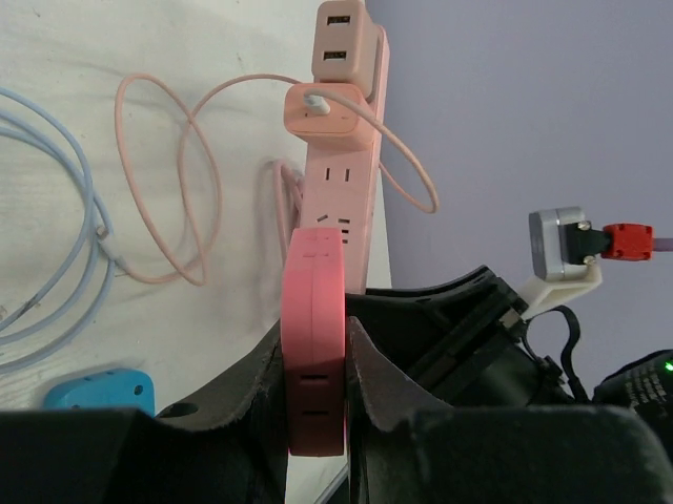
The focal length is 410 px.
Does the point at [222, 238] or the point at [439, 312] sit farther from the camera? Reply in plain English.
It's the point at [222, 238].
What distance is the point at [31, 217] from the camera at? Reply in plain English.
Roughly 8.2 inches from the viewpoint.
Estimate the distance between the camera and the point at [535, 379]. Reply in plain English.
It's about 9.0 inches away.
